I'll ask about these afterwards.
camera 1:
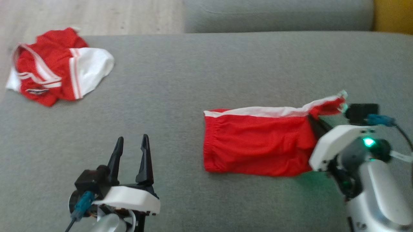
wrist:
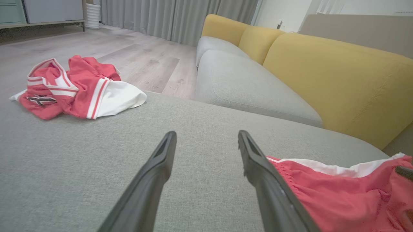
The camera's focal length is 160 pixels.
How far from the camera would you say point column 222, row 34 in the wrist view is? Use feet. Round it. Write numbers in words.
eight feet
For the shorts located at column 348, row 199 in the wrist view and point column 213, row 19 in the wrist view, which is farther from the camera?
point column 213, row 19 in the wrist view
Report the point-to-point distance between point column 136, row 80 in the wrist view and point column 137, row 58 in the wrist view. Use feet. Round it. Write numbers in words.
two feet
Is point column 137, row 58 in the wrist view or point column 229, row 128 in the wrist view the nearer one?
point column 229, row 128 in the wrist view
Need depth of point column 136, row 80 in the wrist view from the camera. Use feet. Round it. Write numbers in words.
four feet
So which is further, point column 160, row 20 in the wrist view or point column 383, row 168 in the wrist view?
point column 160, row 20 in the wrist view
